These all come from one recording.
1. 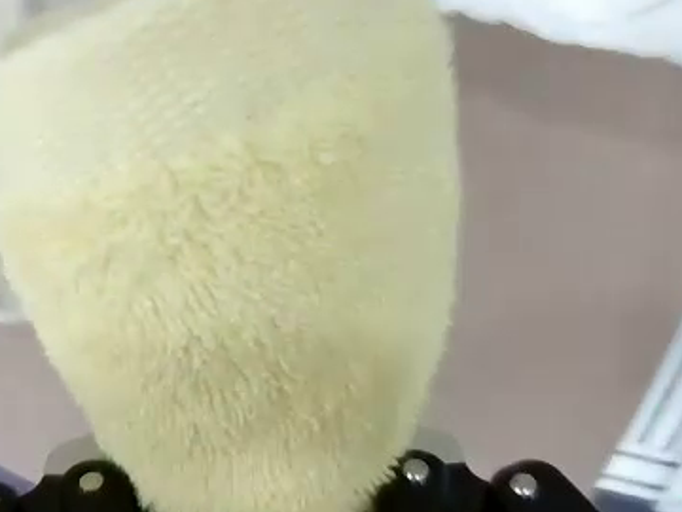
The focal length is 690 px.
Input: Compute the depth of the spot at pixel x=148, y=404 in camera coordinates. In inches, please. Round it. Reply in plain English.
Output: The camera is 4 inches from the spot at pixel x=148, y=404.
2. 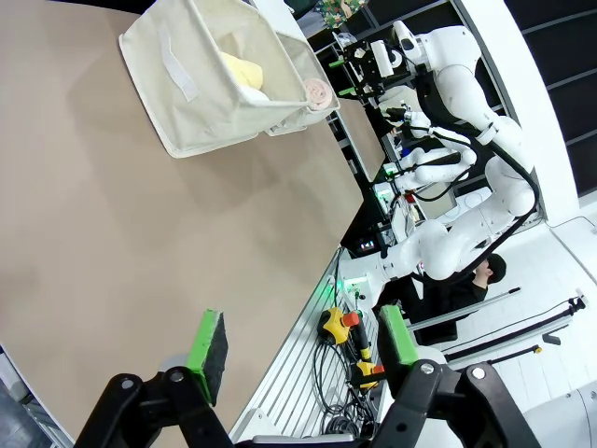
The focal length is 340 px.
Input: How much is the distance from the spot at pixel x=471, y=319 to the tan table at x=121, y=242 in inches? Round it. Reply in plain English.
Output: Close to 155 inches.
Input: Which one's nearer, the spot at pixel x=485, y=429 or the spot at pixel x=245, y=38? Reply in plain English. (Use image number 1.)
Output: The spot at pixel x=245, y=38 is closer to the camera.
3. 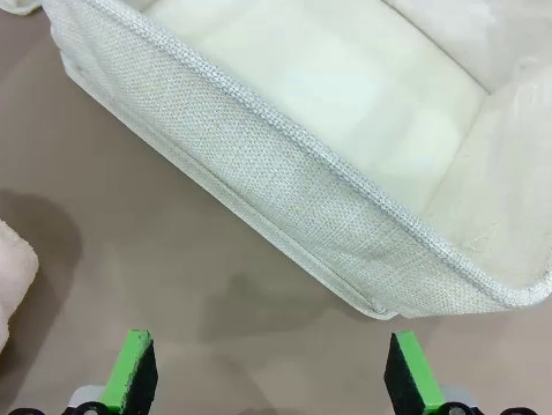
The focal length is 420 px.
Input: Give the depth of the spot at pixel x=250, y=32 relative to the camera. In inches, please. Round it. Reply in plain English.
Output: Roughly 10 inches.
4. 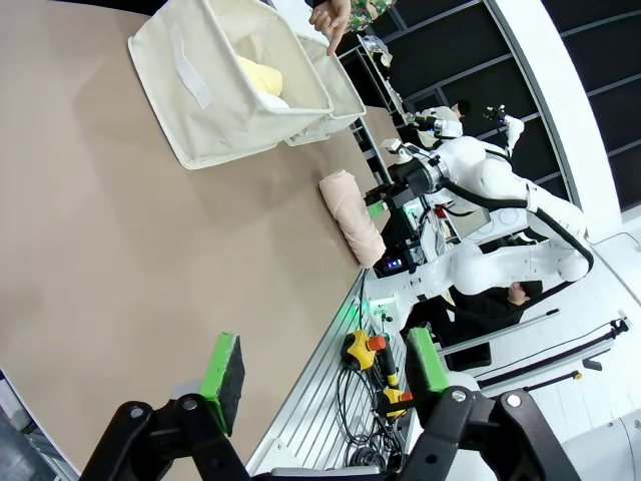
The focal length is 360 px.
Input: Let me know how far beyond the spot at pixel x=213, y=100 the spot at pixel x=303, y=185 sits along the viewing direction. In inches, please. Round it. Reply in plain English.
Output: My estimate is 13 inches.
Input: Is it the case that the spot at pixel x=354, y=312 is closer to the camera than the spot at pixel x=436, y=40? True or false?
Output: True.
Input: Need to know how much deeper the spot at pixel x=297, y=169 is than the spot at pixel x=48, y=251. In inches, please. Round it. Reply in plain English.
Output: The spot at pixel x=297, y=169 is farther by 19 inches.
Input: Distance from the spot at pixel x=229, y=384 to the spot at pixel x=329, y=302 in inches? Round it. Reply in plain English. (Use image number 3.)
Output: About 3 inches apart.
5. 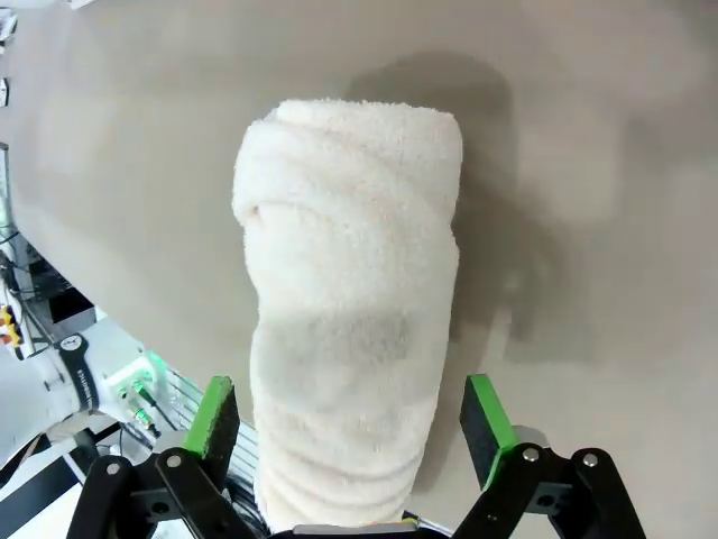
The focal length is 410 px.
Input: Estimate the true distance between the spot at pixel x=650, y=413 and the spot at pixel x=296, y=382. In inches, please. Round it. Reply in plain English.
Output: roughly 6 inches
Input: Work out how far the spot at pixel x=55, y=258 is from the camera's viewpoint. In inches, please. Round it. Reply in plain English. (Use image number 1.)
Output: I'd say 4 inches.
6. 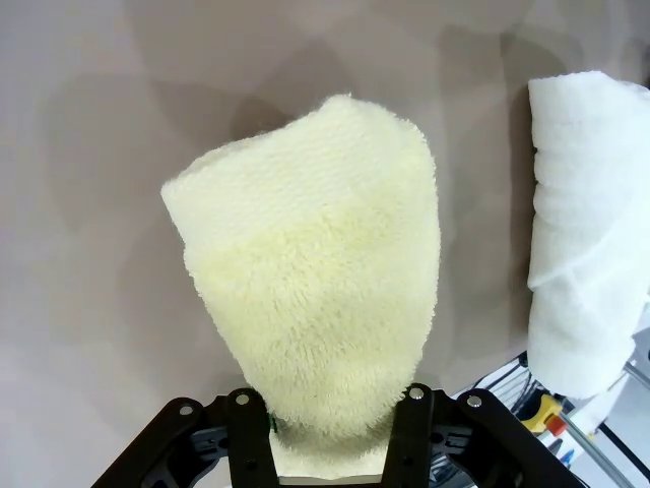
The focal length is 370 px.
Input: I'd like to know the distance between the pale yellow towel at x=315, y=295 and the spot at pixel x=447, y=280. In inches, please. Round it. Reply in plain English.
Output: The distance is about 5 inches.
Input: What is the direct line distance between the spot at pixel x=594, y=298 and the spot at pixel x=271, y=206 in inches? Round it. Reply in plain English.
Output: They're about 7 inches apart.
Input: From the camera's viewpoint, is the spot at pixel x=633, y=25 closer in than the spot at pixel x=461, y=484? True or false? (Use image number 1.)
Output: False.
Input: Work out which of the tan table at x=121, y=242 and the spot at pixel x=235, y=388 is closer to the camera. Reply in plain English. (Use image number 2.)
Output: Going with the tan table at x=121, y=242.
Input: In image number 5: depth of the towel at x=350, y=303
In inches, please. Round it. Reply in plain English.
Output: Roughly 5 inches.
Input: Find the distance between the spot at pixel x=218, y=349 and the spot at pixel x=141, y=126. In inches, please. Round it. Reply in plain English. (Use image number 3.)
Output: 5 inches or so.
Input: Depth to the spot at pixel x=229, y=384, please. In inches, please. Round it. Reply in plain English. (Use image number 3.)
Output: Approximately 9 inches.
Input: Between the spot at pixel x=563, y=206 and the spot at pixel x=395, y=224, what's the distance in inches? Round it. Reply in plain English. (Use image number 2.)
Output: It comes to 138 inches.
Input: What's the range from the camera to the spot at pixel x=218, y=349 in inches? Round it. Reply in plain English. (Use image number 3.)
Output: I'd say 9 inches.
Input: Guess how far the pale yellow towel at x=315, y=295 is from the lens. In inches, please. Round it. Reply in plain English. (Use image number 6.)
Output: 4 inches, roughly.
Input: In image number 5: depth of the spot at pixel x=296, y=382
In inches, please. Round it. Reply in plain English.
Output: Roughly 5 inches.
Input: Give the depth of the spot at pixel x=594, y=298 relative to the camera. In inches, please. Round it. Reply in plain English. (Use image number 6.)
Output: 6 inches from the camera.
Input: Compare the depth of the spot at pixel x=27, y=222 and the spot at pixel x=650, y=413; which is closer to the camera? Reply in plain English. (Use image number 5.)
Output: Closer: the spot at pixel x=650, y=413
